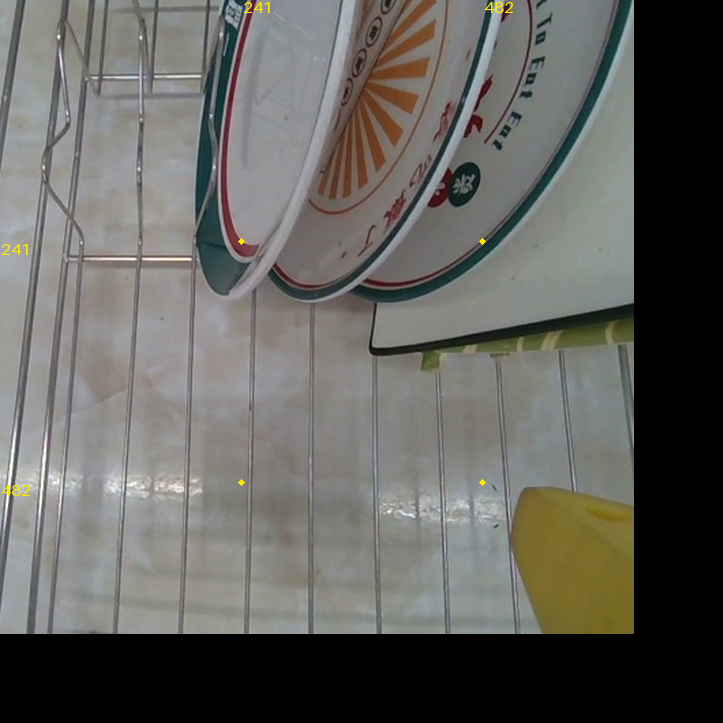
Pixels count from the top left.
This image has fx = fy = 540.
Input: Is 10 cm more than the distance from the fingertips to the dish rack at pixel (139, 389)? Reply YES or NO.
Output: NO
